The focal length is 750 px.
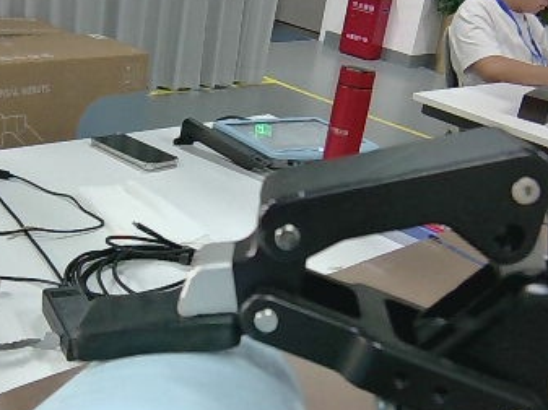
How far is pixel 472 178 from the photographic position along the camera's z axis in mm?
155

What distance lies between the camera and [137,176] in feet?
4.241

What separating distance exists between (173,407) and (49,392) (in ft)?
1.729

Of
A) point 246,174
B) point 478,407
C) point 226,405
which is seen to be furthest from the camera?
point 246,174

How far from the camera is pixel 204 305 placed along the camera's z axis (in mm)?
166

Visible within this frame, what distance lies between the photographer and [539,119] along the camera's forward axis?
2092 millimetres

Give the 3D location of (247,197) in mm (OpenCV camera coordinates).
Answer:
(-45, -12, 1293)

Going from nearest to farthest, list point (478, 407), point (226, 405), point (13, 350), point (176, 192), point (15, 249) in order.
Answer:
point (226, 405) < point (478, 407) < point (13, 350) < point (15, 249) < point (176, 192)

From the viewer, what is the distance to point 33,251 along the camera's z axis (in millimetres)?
993

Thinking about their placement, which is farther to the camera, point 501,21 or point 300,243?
point 501,21

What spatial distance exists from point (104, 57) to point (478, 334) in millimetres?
3168

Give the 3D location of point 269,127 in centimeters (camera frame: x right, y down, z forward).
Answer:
(-1.1, -16.1, 158.3)

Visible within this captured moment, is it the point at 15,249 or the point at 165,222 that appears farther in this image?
the point at 165,222

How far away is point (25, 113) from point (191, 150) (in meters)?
1.721

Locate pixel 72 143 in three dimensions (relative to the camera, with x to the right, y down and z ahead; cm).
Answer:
(-37.4, -11.3, 138.5)

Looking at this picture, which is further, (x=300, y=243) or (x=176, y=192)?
(x=176, y=192)

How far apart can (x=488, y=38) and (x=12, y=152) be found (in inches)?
74.08

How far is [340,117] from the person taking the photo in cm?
134.5

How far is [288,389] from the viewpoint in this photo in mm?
172

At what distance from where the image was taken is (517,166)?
155mm

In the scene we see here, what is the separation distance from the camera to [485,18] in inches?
105.90

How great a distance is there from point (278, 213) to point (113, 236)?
35.28 inches

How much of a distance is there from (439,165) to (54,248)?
0.920 m
